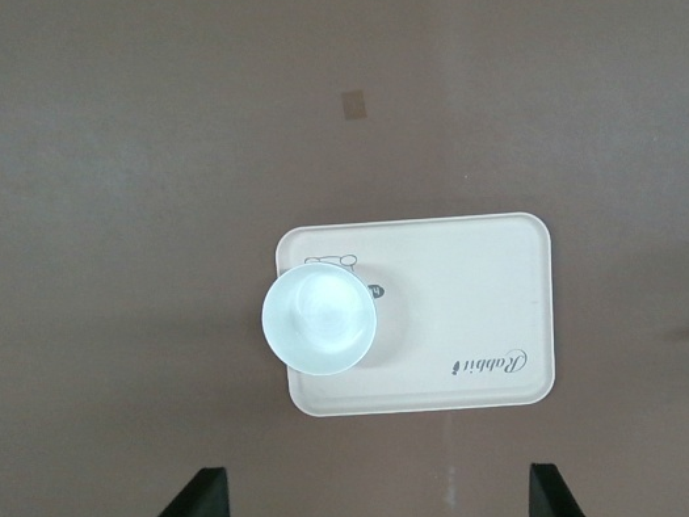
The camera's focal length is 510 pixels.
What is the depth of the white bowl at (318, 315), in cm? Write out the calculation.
True size ≈ 11.9 cm
Edges: (261, 318), (375, 318)
Size in pixels = 375 − 261 = 114 px
Distance from the camera = focal length × true size / size in pixels = 510 × 11.9 / 114 = 53.2 cm
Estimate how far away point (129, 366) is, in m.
0.60
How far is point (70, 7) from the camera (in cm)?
54.6
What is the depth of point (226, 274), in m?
0.58
